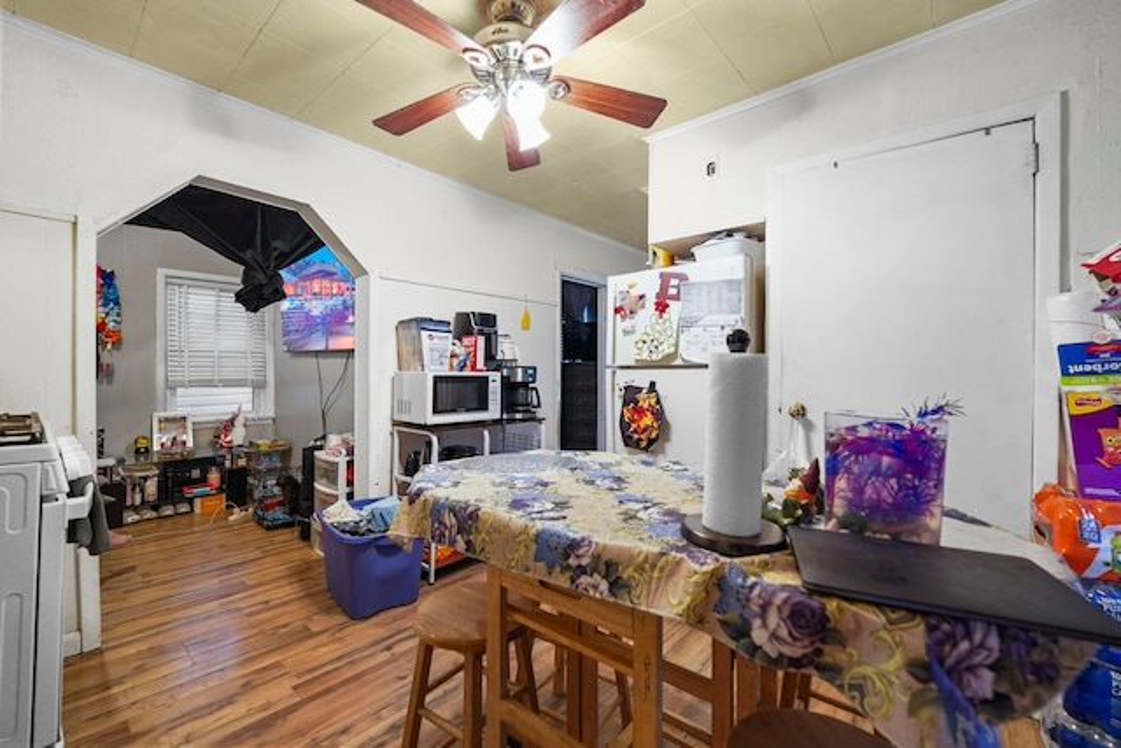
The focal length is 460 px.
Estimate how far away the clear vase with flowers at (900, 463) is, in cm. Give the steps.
Opposite edges: (926, 402), (926, 544)
Physical span ≈ 22.2 cm
Span in pixels = 544 − 402 = 142 px
Distance = focal length × physical span ÷ span in pixels = 460 × 22.2 ÷ 142 = 71.9 cm
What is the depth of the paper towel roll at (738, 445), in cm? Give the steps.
Opposite edges: (740, 352), (731, 536)
Physical span ≈ 29.4 cm
Span in pixels = √((740 − 731)² + (536 − 352)²) = 184 px
Distance = focal length × physical span ÷ span in pixels = 460 × 29.4 ÷ 184 = 73.5 cm
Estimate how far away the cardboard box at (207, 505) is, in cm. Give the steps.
Opposite edges: (192, 507), (225, 501)
Physical span ≈ 28.4 cm
Span in pixels = √((225 − 192)² + (507 − 501)²) = 34 px
Distance = focal length × physical span ÷ span in pixels = 460 × 28.4 ÷ 34 = 384.2 cm
